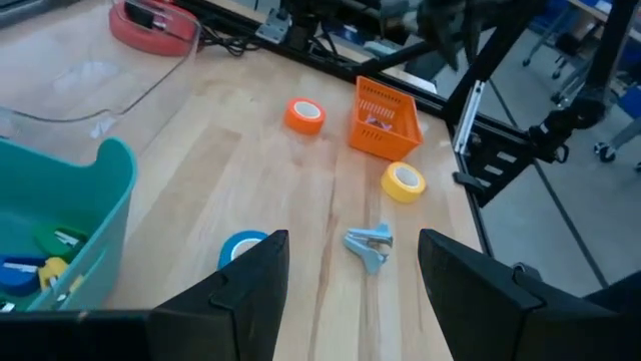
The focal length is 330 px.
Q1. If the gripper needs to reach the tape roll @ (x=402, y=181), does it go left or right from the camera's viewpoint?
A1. Right

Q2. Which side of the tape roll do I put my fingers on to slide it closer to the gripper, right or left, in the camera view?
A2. Right

